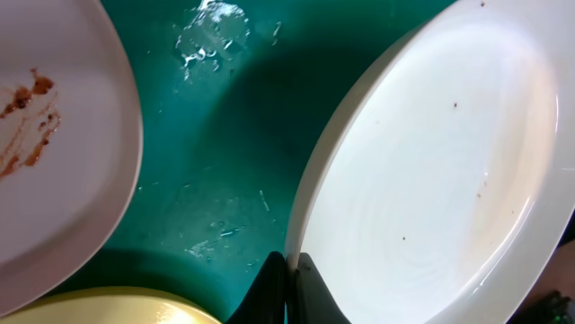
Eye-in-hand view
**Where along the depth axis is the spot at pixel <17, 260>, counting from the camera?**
13.3 cm

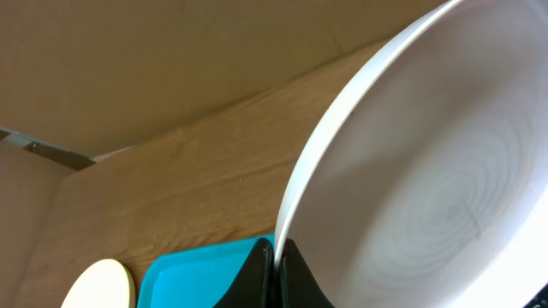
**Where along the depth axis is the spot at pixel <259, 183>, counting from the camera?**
43.8 cm

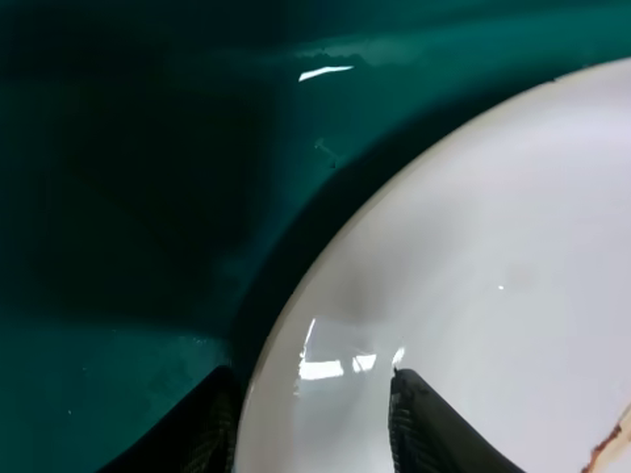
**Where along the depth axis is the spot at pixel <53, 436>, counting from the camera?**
10.8 cm

